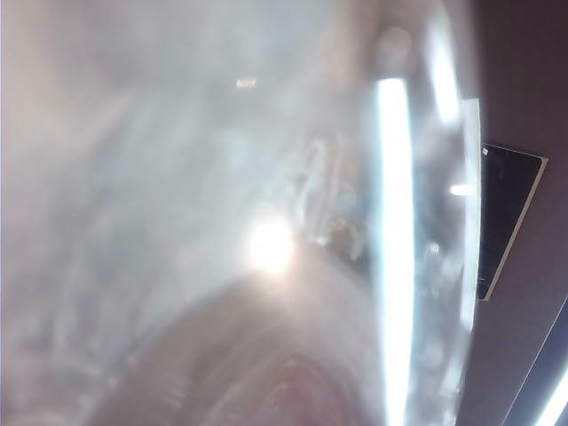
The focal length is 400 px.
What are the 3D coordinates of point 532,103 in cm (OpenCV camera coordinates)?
(28.3, -12.6, 47.1)

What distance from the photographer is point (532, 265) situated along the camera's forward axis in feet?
1.67

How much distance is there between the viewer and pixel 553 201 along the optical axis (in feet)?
1.59

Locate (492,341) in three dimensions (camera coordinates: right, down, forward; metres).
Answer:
(0.275, 0.175, 0.549)

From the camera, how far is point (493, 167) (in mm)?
500

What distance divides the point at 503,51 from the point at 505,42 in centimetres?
1.1

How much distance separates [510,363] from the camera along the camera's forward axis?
0.55m

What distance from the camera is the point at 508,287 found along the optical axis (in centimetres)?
52.6

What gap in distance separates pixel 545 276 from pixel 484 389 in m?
0.18

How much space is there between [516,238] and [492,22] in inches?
10.25

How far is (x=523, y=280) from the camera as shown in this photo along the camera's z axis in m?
0.52

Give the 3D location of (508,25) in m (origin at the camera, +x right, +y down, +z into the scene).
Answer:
(0.251, -0.213, 0.463)

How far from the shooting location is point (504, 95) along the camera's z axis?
0.48 m

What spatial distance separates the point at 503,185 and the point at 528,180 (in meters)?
0.03

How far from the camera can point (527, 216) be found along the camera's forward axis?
499mm

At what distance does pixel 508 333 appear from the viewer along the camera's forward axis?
53.9 centimetres

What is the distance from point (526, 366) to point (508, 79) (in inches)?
14.60

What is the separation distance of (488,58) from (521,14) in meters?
0.05
